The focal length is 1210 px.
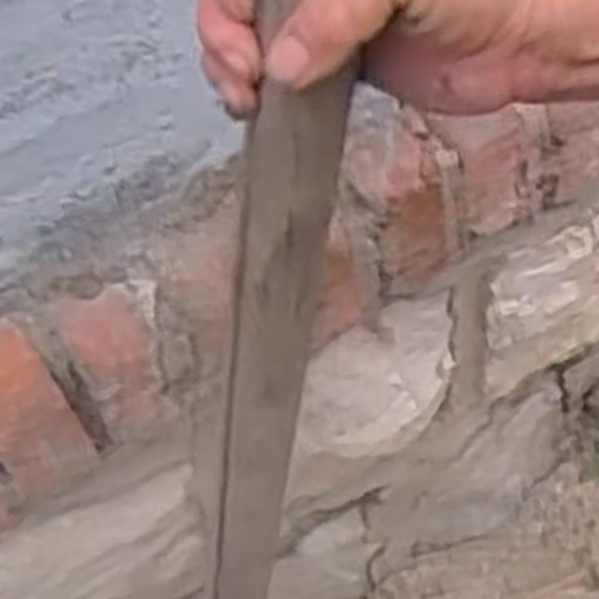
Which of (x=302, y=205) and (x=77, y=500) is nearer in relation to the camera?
(x=302, y=205)

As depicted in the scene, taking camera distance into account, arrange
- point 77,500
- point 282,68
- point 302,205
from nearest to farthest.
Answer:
point 282,68 → point 302,205 → point 77,500

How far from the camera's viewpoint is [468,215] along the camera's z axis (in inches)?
35.52

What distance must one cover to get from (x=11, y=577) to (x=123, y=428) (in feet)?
0.570

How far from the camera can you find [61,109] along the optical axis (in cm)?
73.9

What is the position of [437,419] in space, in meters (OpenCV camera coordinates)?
(0.130, 0.114, 1.133)

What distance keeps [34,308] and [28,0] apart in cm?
21.7

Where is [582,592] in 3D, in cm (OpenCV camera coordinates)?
(31.1, 32.1, 128.6)

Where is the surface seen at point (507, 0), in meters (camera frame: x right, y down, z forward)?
(0.065, -0.092, 0.390)

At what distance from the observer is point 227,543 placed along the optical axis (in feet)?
2.117

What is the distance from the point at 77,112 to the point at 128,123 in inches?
1.53

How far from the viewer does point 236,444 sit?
56.9 cm

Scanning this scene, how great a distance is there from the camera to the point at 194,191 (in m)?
0.843

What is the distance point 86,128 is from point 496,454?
0.659m

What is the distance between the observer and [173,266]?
2.709 ft

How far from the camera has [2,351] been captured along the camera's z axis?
807 mm

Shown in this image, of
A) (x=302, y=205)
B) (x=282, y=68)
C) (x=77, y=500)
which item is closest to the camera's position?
(x=282, y=68)

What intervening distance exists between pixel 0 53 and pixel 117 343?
20.2cm

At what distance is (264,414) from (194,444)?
41.1cm

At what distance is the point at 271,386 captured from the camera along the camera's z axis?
53.8cm

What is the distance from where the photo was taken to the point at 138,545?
3.271 ft
